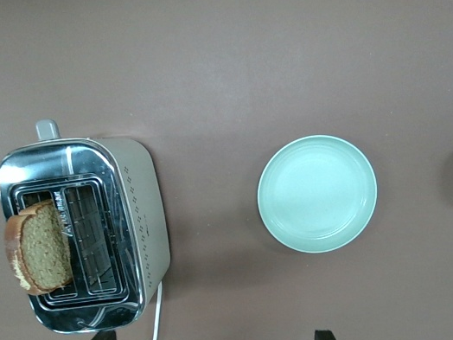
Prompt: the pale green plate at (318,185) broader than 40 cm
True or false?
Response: False

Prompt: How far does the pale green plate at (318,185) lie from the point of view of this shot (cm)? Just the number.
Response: 57.2

